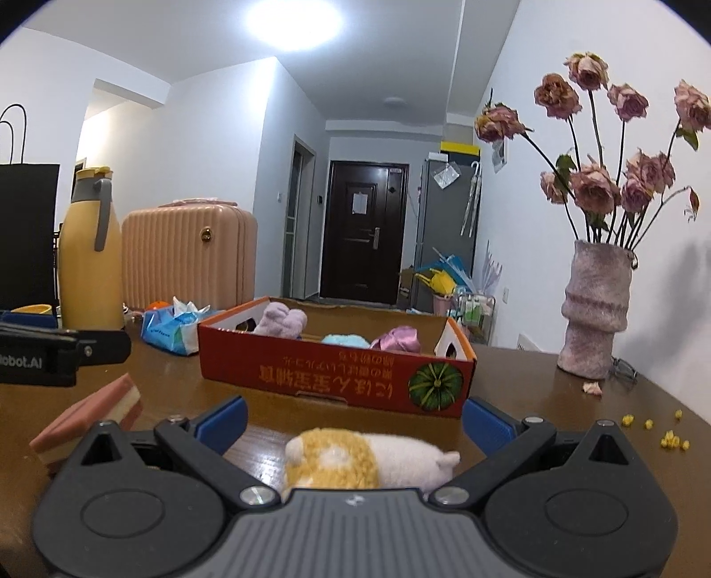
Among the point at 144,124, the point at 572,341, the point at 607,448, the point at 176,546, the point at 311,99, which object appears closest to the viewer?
the point at 176,546

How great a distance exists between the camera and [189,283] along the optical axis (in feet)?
1.915

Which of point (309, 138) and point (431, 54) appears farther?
point (309, 138)

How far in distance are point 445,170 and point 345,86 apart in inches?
62.20

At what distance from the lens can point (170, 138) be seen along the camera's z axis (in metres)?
2.656

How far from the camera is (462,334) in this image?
428 mm

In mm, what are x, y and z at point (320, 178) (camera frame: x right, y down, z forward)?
(-505, -1999, 4319)

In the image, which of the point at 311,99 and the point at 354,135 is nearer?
the point at 311,99

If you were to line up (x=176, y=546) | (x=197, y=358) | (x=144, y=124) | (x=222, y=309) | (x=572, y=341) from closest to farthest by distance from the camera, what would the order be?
(x=176, y=546)
(x=197, y=358)
(x=572, y=341)
(x=222, y=309)
(x=144, y=124)

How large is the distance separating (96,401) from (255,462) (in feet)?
0.458

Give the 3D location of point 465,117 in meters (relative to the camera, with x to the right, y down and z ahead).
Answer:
(1.252, -2.330, 3.127)

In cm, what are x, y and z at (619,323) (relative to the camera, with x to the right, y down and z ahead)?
(45.4, 0.5, 43.8)

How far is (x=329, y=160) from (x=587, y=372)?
4825 mm

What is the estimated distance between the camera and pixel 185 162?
2682 mm

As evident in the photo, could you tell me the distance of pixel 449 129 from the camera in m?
3.275

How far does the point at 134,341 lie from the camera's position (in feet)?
1.572

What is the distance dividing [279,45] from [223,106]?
81.0cm

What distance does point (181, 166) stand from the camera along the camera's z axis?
106.16 inches

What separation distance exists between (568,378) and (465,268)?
2623 millimetres

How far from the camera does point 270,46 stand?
2.127 metres

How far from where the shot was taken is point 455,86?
249.0 cm

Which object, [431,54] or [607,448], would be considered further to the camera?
[431,54]

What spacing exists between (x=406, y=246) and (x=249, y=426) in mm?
4585
